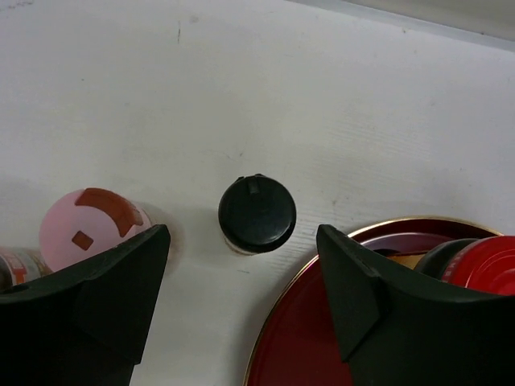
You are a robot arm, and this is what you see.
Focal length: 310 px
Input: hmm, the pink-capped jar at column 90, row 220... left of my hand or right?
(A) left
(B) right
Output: A
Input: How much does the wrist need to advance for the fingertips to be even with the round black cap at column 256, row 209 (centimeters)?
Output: 1.7 centimeters.
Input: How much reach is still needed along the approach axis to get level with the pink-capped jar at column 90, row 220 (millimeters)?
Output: 7 millimeters.
